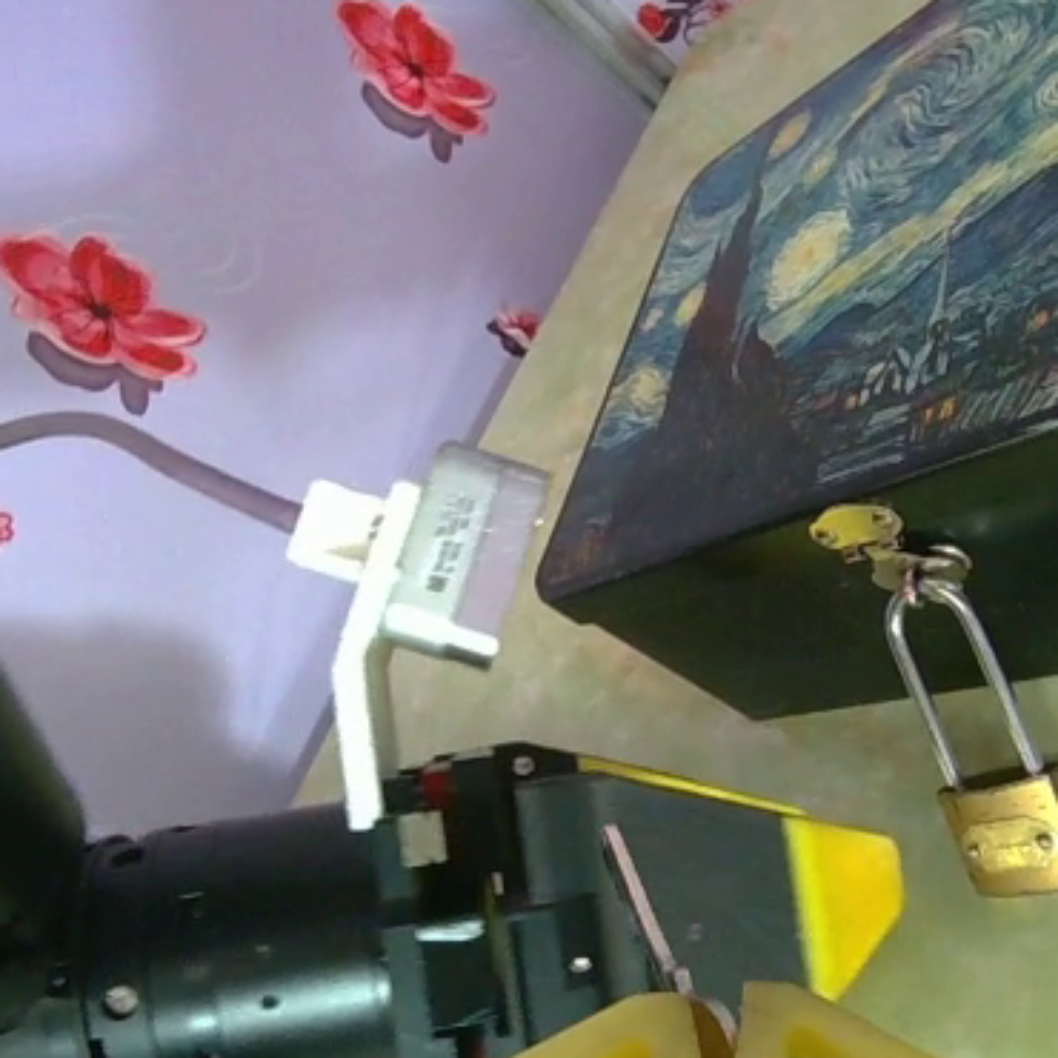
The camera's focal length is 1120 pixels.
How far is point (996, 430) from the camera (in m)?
0.204
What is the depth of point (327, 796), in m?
0.614
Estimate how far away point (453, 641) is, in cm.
18.7
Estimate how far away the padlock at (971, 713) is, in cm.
24.0
